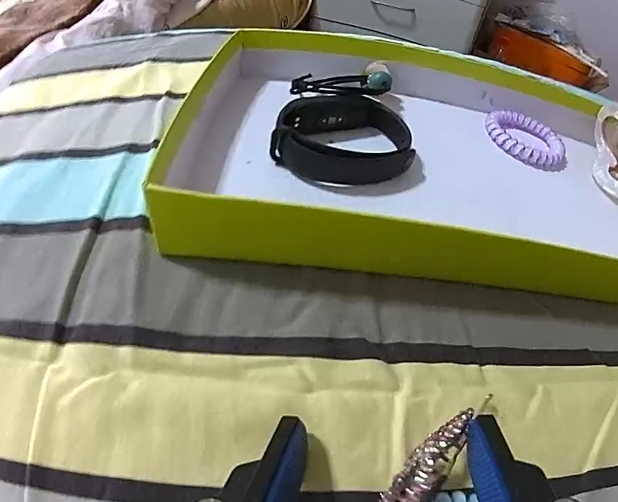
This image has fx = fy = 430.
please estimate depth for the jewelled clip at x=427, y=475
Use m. about 0.104 metres
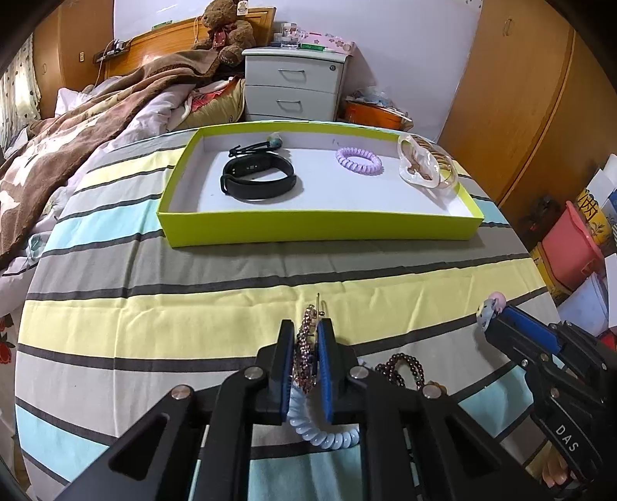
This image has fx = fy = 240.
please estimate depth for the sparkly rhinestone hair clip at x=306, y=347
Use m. about 0.115 metres
